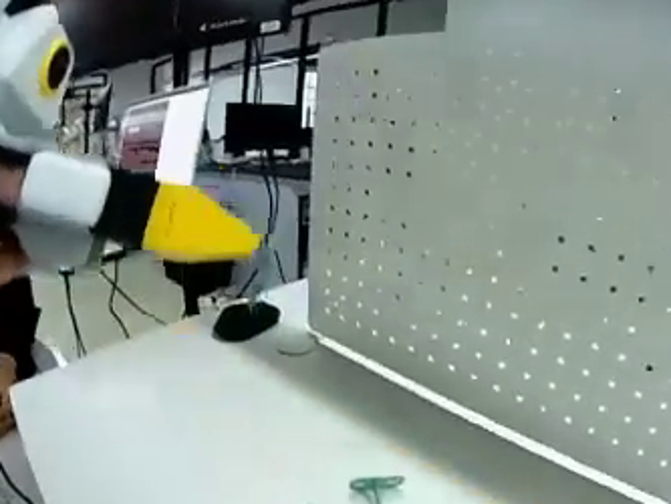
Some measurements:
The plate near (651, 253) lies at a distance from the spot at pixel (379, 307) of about 0.285 metres.
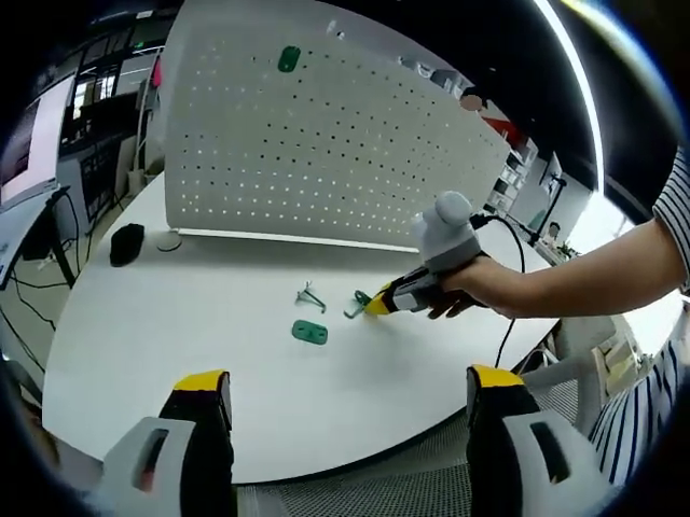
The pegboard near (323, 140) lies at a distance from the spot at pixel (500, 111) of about 4.525 metres.
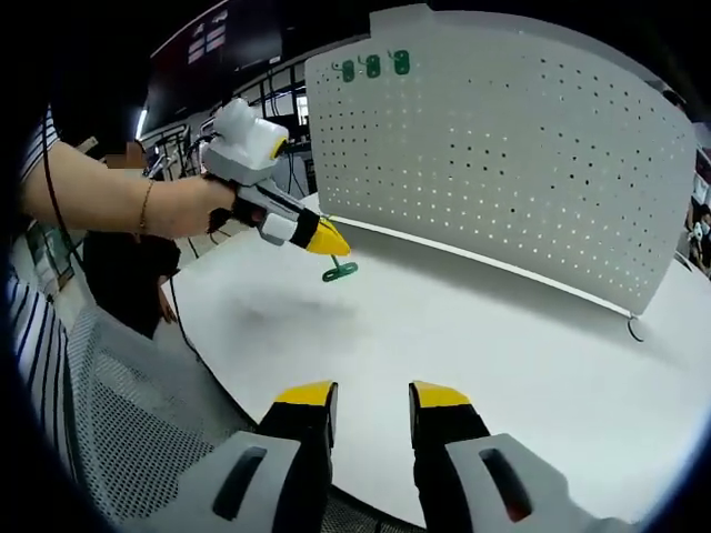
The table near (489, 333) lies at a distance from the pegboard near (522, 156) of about 0.238 metres.
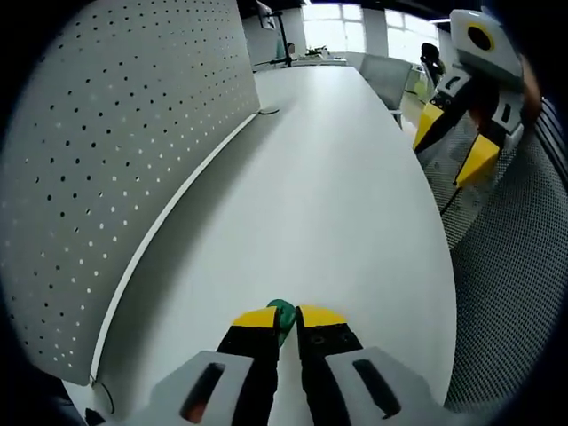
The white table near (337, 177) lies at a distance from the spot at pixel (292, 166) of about 0.069 metres.
